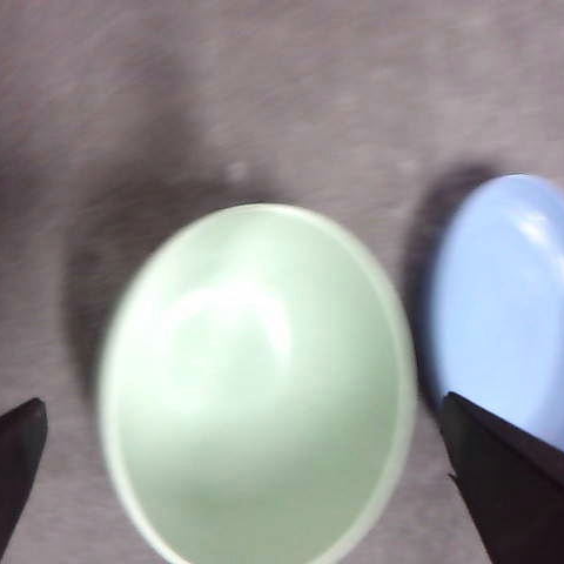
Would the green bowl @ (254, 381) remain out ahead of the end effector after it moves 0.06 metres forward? Yes.
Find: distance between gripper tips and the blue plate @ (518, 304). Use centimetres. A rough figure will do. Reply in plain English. The gap from the gripper tips to the blue plate @ (518, 304) is around 31 centimetres.
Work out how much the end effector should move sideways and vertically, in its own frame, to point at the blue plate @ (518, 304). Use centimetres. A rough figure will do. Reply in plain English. Aligning the claw with the blue plate @ (518, 304) in the end effector's frame takes 19 centimetres to the right and 7 centimetres down.
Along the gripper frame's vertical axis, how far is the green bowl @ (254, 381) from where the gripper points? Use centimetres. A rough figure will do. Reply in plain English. For the arm to point straight at the green bowl @ (254, 381), its up/down shift in the gripper's own frame is 6 centimetres down.
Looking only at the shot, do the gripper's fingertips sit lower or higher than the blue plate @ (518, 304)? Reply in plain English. In the shot, the gripper's fingertips appear lower than the blue plate @ (518, 304).
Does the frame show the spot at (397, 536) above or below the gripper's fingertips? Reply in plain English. The spot at (397, 536) appears below the gripper's fingertips in the frame.
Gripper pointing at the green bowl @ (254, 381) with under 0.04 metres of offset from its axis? No.
